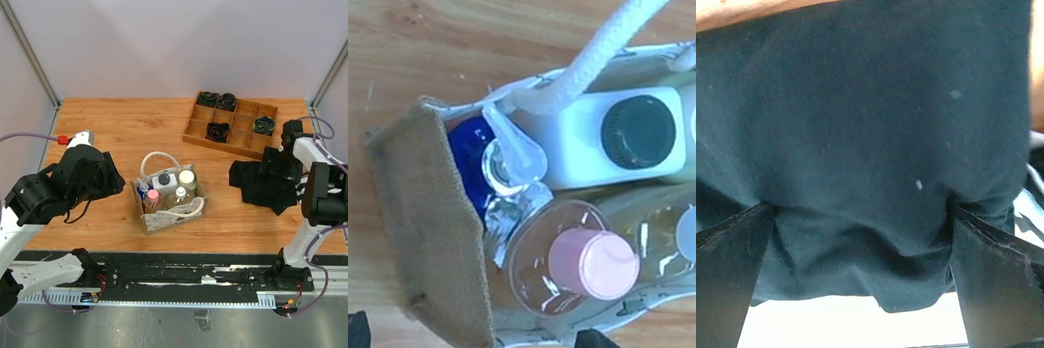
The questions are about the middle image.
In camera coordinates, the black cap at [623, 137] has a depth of 11 inches.
